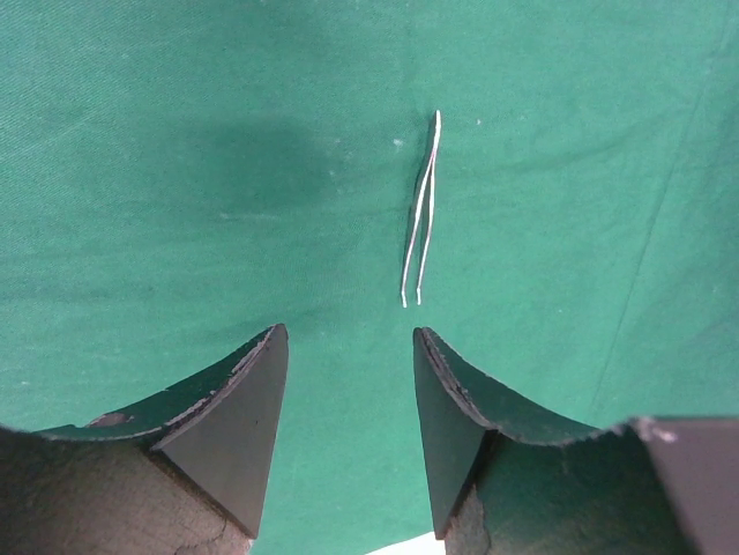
**The point at (x=105, y=315) is how far from the camera? [cm] Use a full sentence.**
The z-distance from the camera to the point at (x=105, y=315) is 19.5 centimetres.

**In terms of distance to the camera, which is greater: the point at (x=37, y=538) or the point at (x=290, y=287)? Use a full sentence.**
In this photo, of the point at (x=37, y=538) and the point at (x=290, y=287), the more distant one is the point at (x=290, y=287).

**How do the point at (x=36, y=113) and the point at (x=634, y=134) compare, which is closer to the camera? Use a full sentence.**
Of the point at (x=36, y=113) and the point at (x=634, y=134), the lower depth value goes to the point at (x=36, y=113).

**I'm trying to tell which is farther from the camera, the point at (x=637, y=411) or the point at (x=504, y=213). Use a full sentence.**
When the point at (x=637, y=411) and the point at (x=504, y=213) are compared by camera distance, the farther is the point at (x=637, y=411).

**I'd like to know the distance between the point at (x=37, y=538) and the point at (x=36, y=113). [cm] Use a full sentence.**
A straight line from the point at (x=37, y=538) to the point at (x=36, y=113) would be 16.0 centimetres long.

**The point at (x=634, y=134) and the point at (x=290, y=287): distance? [cm] Use a full sentence.**
In the real scene, the point at (x=634, y=134) and the point at (x=290, y=287) are separated by 20.2 centimetres, point to point.

**What is the true 3D distance from the point at (x=637, y=411) to the point at (x=105, y=315)? [cm] Use a full sentence.**
Measured in 3D, the distance from the point at (x=637, y=411) to the point at (x=105, y=315) is 41.6 centimetres.

